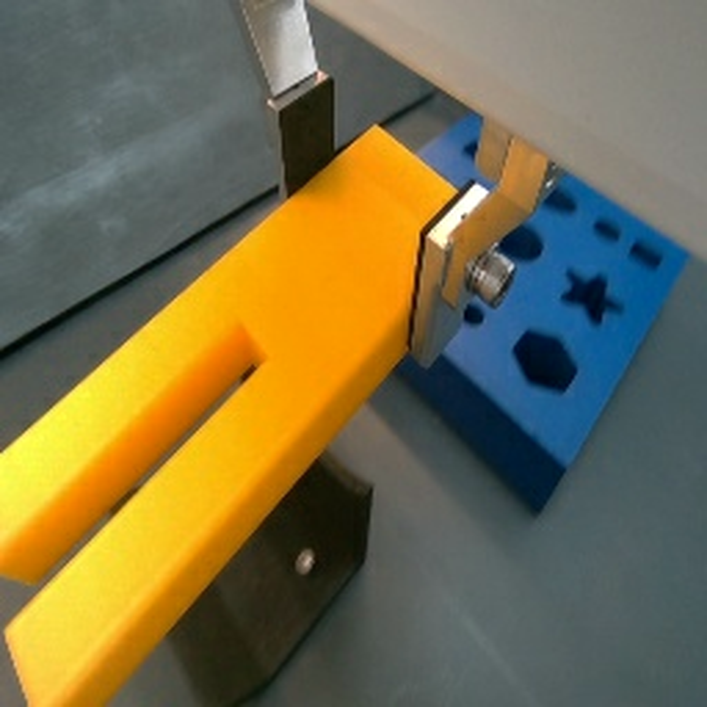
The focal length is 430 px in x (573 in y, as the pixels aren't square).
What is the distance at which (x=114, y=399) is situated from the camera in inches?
4.39

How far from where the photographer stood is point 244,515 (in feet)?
0.343

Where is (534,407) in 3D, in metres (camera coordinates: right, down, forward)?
(0.120, 0.026, 0.273)

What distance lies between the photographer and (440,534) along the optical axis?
282mm

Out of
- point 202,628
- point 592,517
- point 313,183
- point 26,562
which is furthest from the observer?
point 592,517

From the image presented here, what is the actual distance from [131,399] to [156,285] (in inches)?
12.23

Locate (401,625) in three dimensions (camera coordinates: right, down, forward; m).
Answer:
(0.033, 0.121, 0.254)

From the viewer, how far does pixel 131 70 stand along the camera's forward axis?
1.310 feet

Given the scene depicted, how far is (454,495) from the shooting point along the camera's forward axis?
0.972 feet

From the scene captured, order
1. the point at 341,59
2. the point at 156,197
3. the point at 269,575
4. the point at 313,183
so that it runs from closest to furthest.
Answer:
1. the point at 313,183
2. the point at 269,575
3. the point at 156,197
4. the point at 341,59

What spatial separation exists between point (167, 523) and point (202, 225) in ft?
1.178

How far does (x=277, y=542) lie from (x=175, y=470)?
0.593ft

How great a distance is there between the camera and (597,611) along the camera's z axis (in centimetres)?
25.9

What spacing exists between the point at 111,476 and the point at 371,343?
0.072 meters

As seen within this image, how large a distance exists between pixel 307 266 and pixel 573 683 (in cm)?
24.0

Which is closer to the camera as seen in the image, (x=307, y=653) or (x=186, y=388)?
(x=186, y=388)

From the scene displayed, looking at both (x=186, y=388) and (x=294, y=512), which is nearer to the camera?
(x=186, y=388)

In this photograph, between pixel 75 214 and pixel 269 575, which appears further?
pixel 75 214

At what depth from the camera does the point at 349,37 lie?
1.697 feet

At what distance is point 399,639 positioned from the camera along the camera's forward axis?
0.251 m

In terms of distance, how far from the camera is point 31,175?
0.358 meters

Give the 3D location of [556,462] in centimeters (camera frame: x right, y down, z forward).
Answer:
(12.6, 4.9, 25.7)

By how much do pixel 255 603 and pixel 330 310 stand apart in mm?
186
